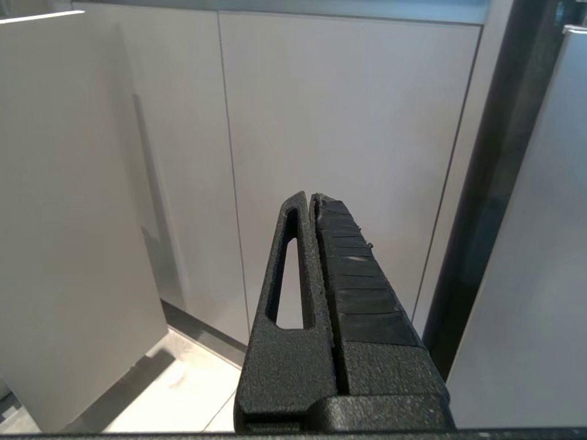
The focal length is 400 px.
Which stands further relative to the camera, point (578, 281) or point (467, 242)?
point (467, 242)

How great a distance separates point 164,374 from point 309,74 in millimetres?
755

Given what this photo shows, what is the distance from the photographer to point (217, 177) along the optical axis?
633mm

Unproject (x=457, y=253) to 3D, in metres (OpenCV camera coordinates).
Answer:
(0.201, 0.042, 0.487)

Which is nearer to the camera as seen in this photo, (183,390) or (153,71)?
(153,71)

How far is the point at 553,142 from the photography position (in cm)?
29.3

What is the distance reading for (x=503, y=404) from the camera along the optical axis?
43.9 centimetres

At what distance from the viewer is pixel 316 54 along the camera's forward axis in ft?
1.464

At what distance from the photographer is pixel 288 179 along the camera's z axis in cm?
56.1

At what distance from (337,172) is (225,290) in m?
0.395

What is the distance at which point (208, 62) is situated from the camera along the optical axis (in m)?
0.529

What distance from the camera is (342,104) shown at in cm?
46.2

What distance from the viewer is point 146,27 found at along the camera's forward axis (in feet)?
1.818

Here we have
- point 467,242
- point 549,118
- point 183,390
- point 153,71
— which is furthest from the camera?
point 183,390

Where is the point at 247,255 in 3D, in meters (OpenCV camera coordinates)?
(-0.084, 0.063, 0.693)

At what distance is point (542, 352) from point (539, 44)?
0.926 ft

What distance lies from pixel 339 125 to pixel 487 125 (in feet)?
0.533
